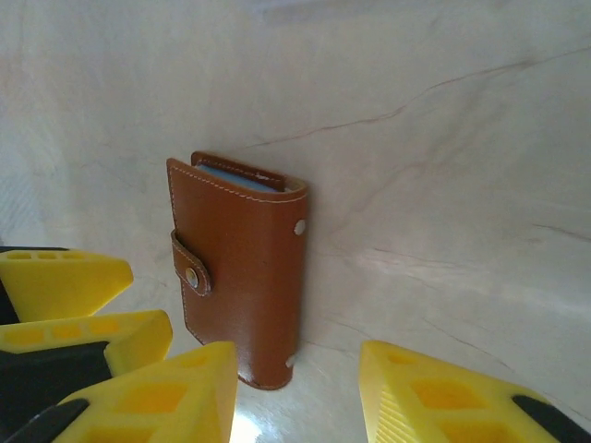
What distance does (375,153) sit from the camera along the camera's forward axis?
0.417ft

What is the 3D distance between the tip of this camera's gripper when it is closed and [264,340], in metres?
0.078

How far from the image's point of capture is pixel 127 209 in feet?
0.835

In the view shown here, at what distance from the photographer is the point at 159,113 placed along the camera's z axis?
196 mm

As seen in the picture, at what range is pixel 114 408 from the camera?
6.2cm

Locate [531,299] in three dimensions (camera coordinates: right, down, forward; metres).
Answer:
(0.074, 0.024, 0.111)

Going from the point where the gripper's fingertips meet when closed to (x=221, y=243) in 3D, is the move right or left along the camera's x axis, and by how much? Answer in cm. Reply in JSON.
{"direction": "left", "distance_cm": 3.2}

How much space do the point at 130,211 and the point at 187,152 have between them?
0.089m

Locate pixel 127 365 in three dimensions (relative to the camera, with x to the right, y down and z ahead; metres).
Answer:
(-0.056, 0.049, 0.124)

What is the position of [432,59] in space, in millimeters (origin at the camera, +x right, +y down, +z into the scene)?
(42, -48, 106)

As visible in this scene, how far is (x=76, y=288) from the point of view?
193 mm

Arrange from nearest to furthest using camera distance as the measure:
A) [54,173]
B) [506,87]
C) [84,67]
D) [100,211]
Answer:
[506,87]
[84,67]
[100,211]
[54,173]

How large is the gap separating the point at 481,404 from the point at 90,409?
66mm

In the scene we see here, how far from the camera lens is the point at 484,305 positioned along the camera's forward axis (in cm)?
12.0

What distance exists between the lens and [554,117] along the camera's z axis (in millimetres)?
93

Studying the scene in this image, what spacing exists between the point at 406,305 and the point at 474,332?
0.97 inches

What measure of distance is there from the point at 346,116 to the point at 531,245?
72 mm

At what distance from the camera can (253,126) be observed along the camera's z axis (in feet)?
0.518

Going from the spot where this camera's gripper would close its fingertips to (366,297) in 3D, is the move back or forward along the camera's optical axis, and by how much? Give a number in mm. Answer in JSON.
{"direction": "forward", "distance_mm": 57}

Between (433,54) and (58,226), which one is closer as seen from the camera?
(433,54)

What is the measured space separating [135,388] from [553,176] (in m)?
0.114

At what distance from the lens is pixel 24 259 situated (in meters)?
0.180

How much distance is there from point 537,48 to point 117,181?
243mm

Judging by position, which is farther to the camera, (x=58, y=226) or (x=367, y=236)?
(x=58, y=226)

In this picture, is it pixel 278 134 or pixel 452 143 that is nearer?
pixel 452 143

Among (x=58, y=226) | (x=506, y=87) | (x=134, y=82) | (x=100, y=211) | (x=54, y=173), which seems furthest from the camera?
(x=58, y=226)

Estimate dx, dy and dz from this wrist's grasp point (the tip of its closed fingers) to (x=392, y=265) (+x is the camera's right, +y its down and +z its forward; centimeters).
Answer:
(3.7, -1.9, 4.4)
